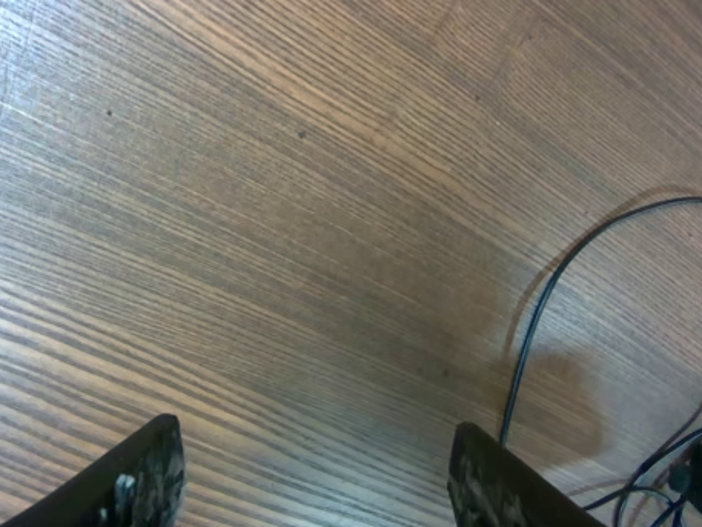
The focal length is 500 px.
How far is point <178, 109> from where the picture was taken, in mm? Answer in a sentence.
Point <178, 109> sits about 200 millimetres away.
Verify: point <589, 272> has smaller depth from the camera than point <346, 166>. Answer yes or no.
No
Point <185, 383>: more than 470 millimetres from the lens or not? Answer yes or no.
No
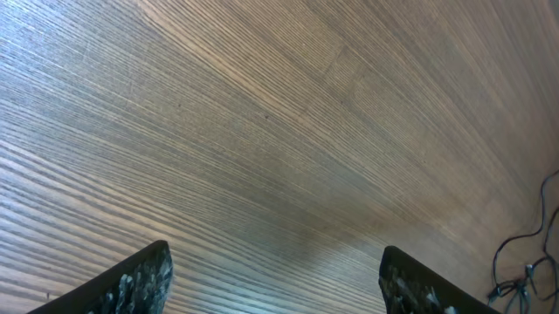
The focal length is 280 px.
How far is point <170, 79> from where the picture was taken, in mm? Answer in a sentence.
Point <170, 79> sits about 224 millimetres away.
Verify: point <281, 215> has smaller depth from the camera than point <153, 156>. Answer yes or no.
No
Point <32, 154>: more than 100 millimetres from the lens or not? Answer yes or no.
Yes
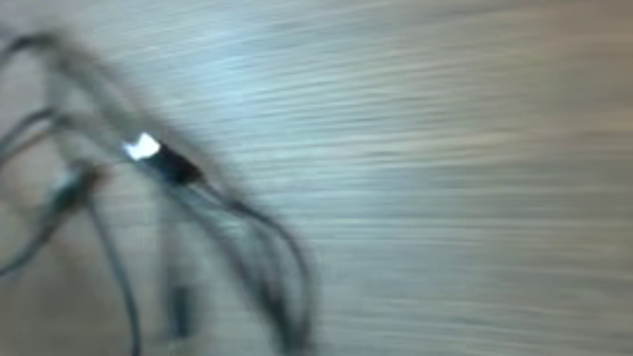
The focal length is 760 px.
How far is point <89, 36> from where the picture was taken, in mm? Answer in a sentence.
Point <89, 36> sits about 372 millimetres away.
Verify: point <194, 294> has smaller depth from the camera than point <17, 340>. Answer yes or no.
Yes
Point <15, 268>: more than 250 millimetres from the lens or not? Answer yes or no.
Yes
